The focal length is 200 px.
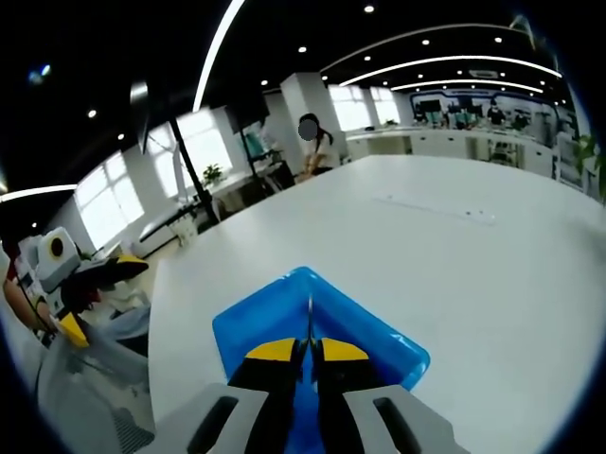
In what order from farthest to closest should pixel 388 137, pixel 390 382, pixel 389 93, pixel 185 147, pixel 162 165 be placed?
1. pixel 389 93
2. pixel 162 165
3. pixel 388 137
4. pixel 185 147
5. pixel 390 382

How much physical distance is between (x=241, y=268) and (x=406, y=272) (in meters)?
0.285

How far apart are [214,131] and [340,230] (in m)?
4.419

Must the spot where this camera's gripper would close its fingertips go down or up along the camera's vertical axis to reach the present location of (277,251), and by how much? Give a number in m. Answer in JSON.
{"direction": "up", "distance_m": 0.045}

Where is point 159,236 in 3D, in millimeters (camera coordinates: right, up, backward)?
(-3101, 113, -3434)

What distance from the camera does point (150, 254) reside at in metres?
3.390

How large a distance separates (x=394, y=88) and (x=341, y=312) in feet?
24.350

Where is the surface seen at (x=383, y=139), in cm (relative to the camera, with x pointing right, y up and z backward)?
(125.6, 166.6, -275.8)

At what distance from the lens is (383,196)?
47.0cm

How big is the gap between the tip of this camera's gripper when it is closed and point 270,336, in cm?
10.1

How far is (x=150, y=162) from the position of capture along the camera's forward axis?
2.933 metres

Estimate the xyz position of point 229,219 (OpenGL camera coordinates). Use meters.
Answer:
(-0.275, 0.081, -0.687)

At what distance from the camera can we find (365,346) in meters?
0.159

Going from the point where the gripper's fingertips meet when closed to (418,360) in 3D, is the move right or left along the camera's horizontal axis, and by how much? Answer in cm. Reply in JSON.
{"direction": "right", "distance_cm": 6.8}

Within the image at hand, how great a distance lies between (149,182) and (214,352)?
4.416 m

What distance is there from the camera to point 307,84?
3.054m

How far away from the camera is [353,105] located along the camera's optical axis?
4.649 m

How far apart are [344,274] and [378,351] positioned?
0.137 meters

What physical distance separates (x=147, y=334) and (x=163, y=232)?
386.5cm

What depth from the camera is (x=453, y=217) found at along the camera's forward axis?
302 mm

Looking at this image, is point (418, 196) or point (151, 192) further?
point (151, 192)

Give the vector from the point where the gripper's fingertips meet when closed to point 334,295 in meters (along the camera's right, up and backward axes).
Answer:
(0.022, 0.014, -0.049)

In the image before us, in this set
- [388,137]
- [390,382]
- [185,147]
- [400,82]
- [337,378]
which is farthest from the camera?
[400,82]

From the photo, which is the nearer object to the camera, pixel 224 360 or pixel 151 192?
pixel 224 360

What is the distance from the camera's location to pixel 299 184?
825 millimetres

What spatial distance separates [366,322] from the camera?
0.141 m

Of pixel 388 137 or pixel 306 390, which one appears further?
pixel 388 137
